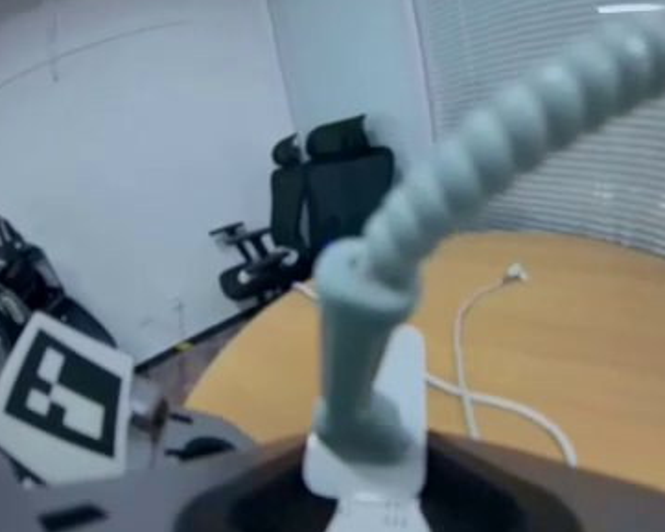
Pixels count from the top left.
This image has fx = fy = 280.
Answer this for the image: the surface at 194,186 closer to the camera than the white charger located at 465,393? No
